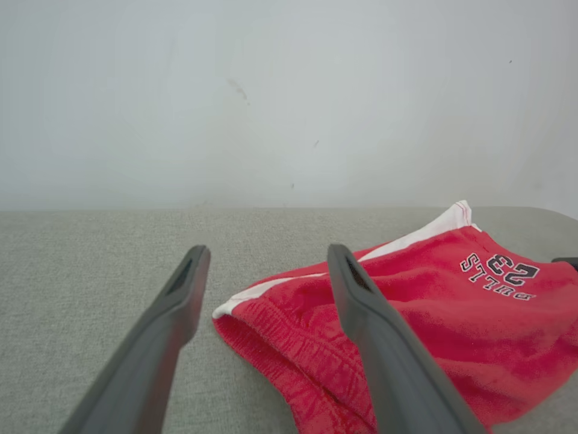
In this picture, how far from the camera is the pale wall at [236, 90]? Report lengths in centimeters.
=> 47.7
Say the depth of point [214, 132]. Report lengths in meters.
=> 0.504
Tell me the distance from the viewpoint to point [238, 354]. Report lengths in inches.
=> 6.9
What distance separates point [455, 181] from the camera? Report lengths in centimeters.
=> 74.9
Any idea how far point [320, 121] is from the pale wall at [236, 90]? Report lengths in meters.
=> 0.165
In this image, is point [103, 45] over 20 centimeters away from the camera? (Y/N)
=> Y
